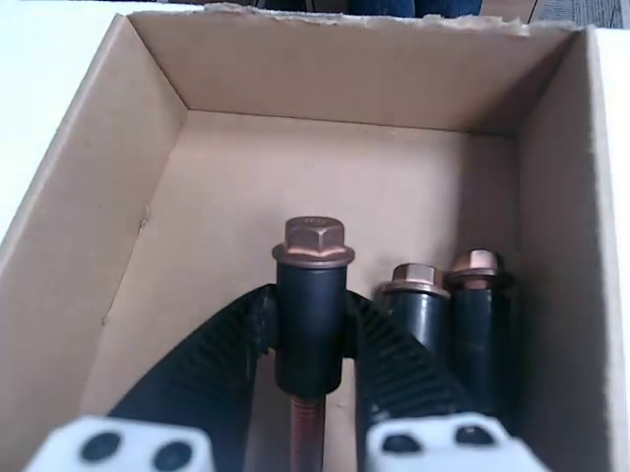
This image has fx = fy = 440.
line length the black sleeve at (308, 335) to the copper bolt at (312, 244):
2.4 cm
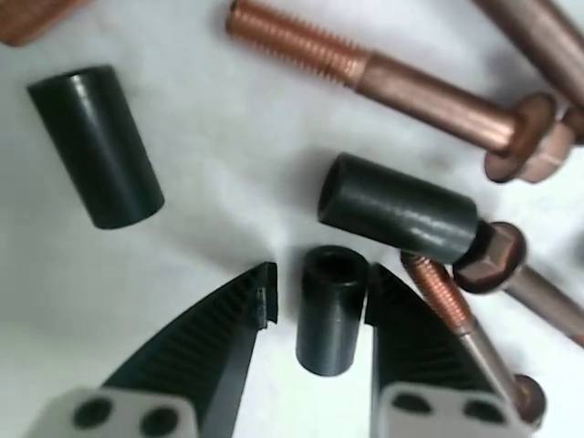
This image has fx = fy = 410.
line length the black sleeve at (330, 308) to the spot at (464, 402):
5.4 cm
